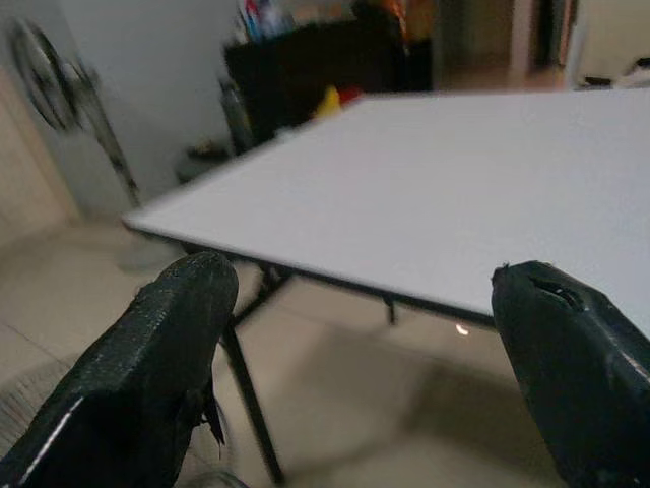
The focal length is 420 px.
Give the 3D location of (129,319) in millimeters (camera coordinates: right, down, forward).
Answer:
(-33, 13, 68)

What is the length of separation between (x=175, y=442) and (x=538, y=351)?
0.069 metres

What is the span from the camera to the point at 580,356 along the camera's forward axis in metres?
0.069

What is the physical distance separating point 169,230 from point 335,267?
264 mm

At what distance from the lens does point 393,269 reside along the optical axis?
37.1cm

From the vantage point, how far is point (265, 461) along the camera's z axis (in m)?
0.815

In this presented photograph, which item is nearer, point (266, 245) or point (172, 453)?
point (172, 453)

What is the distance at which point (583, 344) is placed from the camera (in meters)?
0.068

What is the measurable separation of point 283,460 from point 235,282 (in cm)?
93.5

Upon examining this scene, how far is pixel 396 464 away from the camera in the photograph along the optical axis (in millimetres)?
859

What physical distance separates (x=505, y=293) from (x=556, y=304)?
0.019 metres

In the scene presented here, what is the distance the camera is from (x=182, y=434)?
7.2 cm

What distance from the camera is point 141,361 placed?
0.061 meters

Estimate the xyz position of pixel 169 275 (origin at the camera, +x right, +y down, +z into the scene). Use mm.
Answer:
(-32, 6, 82)

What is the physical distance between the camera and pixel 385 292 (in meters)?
0.353

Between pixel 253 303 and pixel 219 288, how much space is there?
2.038 ft

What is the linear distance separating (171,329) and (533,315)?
0.067 meters

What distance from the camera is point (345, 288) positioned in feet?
1.244

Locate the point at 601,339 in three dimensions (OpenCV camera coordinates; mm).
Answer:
(43, 15, 64)

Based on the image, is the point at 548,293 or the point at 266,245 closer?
the point at 548,293

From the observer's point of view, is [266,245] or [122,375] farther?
[266,245]
